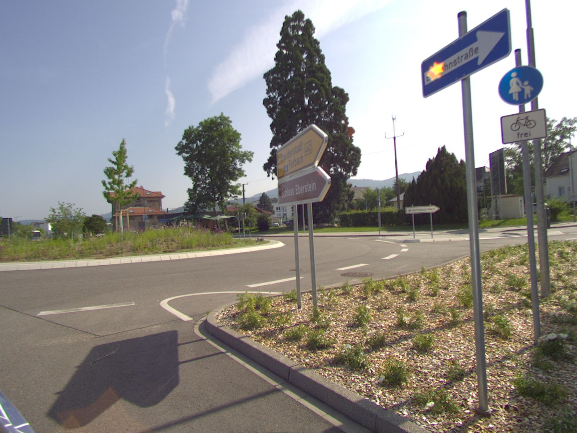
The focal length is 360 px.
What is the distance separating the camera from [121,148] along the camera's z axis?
71.4 ft

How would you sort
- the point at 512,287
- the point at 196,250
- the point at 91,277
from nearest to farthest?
the point at 512,287
the point at 91,277
the point at 196,250

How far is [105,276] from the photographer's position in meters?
9.89

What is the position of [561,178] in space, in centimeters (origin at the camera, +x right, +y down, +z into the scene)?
(4517, -611, 6098)

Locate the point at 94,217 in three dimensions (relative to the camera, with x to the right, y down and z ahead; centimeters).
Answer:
(-1615, 11, 2946)

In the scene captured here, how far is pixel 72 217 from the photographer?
24.8 m

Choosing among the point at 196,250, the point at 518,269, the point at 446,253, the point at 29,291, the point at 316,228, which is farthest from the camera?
the point at 316,228

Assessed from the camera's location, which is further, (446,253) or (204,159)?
(204,159)

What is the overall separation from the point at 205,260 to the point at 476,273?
28.9 ft

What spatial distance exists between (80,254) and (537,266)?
16546 millimetres

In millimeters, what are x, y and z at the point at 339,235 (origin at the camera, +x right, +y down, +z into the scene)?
(4699, 1680, 33257)

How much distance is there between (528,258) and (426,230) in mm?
24209

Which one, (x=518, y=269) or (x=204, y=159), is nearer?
(x=518, y=269)

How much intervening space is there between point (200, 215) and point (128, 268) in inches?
1413

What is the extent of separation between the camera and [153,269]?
36.4 feet

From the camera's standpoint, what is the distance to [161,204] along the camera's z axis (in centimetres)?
7847

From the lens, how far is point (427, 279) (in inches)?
300

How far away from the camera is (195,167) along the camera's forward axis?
4913 cm

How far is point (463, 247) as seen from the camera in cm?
1678

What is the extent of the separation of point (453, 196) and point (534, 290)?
1191 inches

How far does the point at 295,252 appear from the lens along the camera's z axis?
16.0m

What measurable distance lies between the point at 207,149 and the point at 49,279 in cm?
4375

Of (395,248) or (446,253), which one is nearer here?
(446,253)
